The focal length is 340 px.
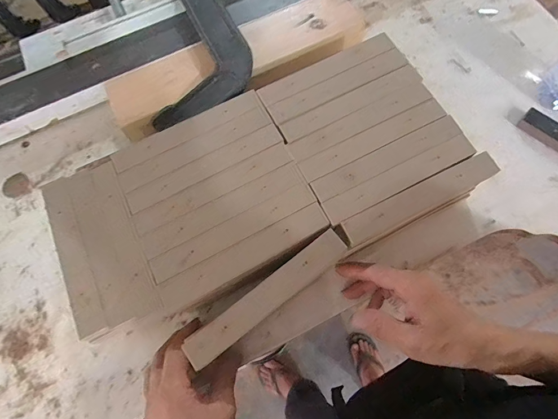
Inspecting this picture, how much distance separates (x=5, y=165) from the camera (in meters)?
0.506

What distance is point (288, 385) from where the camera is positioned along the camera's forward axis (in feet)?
4.214

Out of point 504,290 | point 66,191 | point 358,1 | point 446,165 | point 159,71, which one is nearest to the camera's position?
point 446,165

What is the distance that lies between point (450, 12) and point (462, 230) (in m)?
0.355

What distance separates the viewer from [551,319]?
1.279 m

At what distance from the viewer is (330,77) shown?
397 millimetres

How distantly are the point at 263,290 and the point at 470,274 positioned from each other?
4.405 feet

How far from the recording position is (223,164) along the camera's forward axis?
375 millimetres

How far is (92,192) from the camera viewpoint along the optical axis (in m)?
0.384

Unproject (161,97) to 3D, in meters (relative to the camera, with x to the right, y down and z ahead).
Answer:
(-0.154, -0.148, 0.468)

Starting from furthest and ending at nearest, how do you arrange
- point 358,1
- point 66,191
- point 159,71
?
point 358,1 → point 159,71 → point 66,191

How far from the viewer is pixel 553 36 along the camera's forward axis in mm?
477

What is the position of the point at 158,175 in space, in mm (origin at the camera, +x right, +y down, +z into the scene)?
(-128, -37, 380)

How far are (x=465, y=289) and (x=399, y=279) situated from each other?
1273mm

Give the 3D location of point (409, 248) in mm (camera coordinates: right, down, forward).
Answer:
(158, 47, 397)

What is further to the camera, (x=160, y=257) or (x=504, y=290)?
(x=504, y=290)

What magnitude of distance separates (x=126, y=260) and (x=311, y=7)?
1.399 ft

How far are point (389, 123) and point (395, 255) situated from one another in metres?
0.153

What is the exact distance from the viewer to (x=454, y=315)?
288mm

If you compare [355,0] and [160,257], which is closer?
[160,257]

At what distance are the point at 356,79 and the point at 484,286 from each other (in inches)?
51.70

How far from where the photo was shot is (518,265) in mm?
1356

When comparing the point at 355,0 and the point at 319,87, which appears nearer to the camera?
the point at 319,87
